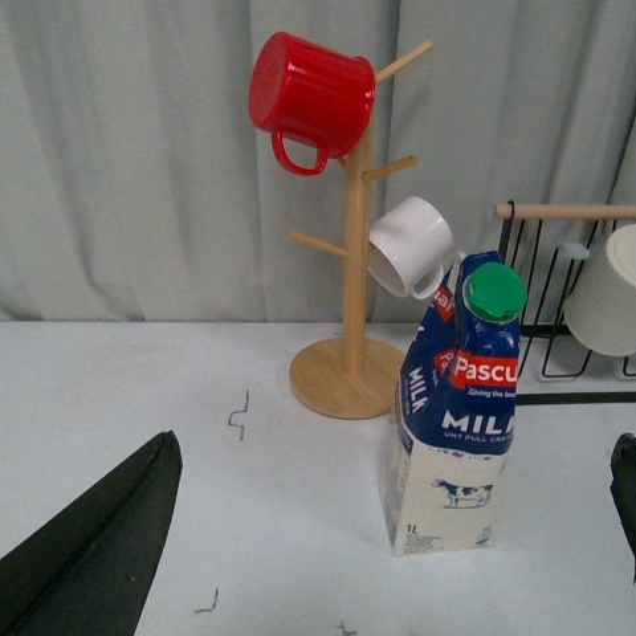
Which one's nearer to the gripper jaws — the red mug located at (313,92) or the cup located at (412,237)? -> red mug
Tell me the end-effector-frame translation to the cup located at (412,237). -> right 5.7 cm; down 9.5 cm; forward 36.2 cm
